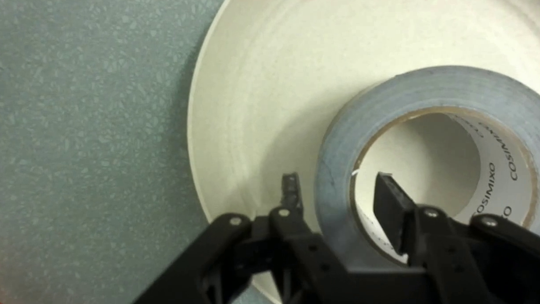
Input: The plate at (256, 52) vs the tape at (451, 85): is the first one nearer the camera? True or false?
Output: false
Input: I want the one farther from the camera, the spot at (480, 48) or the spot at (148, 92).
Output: the spot at (148, 92)
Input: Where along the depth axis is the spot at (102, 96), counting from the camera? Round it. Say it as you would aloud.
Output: twenty-five centimetres
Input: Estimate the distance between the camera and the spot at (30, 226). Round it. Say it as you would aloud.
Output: twenty-eight centimetres
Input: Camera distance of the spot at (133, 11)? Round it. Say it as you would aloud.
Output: twenty-three centimetres
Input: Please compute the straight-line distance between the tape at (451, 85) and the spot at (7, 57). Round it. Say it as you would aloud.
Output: thirty-one centimetres
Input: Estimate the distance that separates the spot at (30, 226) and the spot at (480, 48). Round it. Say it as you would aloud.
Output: thirty-six centimetres
